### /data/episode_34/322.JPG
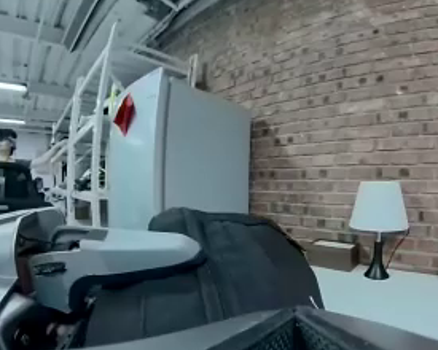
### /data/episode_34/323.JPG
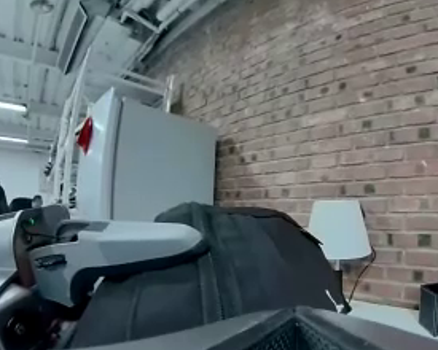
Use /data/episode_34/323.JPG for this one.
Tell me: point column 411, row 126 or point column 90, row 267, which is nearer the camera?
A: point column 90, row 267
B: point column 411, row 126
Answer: A
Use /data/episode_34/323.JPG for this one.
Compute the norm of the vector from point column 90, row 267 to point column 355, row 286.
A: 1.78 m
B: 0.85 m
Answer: B
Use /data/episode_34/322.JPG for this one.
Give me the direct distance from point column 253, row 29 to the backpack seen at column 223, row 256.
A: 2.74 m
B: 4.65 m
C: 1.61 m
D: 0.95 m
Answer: C
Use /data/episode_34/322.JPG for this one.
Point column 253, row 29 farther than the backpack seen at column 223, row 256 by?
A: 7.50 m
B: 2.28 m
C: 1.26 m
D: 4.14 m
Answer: C
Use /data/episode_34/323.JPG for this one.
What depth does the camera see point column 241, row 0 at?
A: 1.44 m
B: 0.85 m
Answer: A
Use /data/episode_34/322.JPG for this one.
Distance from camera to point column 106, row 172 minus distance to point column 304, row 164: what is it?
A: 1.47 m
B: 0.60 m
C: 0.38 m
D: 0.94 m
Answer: C
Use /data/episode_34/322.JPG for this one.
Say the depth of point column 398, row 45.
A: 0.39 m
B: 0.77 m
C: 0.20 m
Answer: B
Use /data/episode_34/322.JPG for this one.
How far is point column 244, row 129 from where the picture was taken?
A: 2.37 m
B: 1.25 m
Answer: B
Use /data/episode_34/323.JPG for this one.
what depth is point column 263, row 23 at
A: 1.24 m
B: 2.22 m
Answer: A
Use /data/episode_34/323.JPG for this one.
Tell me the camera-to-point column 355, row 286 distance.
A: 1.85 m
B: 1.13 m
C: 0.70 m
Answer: C
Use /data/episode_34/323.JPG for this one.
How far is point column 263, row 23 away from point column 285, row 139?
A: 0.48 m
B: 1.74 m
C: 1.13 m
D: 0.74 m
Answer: D
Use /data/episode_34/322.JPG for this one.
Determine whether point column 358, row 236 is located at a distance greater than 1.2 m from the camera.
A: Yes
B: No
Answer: B
